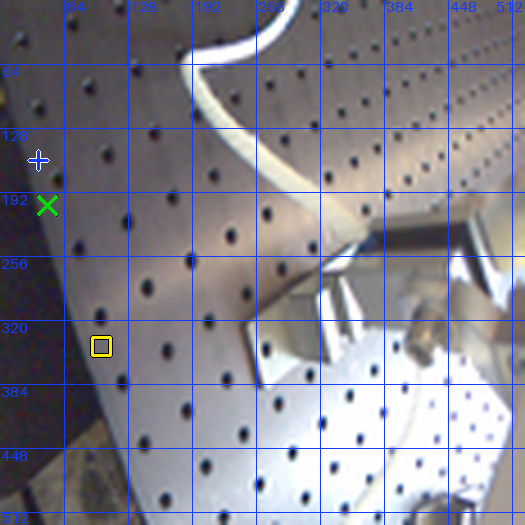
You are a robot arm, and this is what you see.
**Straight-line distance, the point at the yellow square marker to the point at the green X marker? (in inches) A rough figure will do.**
2in.

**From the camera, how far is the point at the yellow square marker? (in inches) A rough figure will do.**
8in.

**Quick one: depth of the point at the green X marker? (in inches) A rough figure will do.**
7in.

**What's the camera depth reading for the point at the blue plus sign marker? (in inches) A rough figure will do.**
7in.

